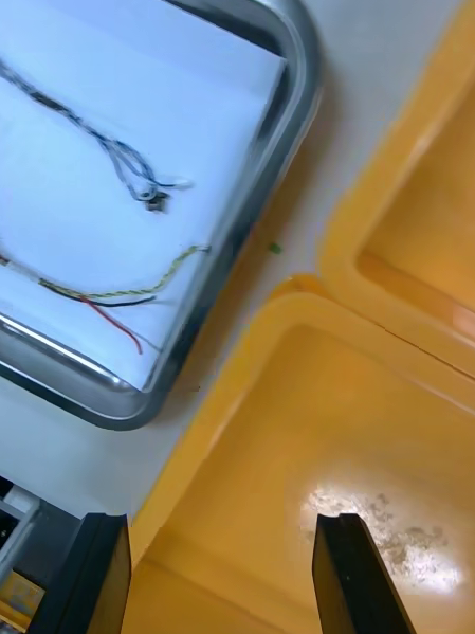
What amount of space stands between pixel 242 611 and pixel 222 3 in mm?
425

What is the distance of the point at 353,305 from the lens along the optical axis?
183 millimetres

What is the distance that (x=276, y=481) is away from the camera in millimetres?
301

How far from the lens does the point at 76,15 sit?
0.216m

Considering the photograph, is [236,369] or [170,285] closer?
[236,369]

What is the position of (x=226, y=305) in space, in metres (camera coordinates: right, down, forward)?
(-0.007, -0.007, 0.264)

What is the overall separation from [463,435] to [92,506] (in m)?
0.287

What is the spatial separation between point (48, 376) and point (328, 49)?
250 millimetres

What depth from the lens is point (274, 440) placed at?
0.289m

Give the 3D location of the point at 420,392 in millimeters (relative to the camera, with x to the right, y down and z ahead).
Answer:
(114, 47, 262)

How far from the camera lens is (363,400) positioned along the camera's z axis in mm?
270

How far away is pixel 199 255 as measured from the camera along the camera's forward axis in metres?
0.250

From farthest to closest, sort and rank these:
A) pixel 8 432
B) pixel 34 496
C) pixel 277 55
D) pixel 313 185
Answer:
pixel 34 496 > pixel 8 432 > pixel 313 185 > pixel 277 55

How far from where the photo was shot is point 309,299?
0.184 metres

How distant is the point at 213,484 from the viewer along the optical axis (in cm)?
31.0

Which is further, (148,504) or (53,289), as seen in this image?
(53,289)

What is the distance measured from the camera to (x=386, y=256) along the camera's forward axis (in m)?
0.238

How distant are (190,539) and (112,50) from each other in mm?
342

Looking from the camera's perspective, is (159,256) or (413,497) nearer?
(159,256)

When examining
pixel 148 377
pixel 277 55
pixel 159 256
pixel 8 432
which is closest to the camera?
pixel 277 55

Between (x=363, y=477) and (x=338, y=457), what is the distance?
2.4cm

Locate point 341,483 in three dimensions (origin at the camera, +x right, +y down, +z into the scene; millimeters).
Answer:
(73, 117, 294)

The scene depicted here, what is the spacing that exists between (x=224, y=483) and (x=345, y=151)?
237 mm
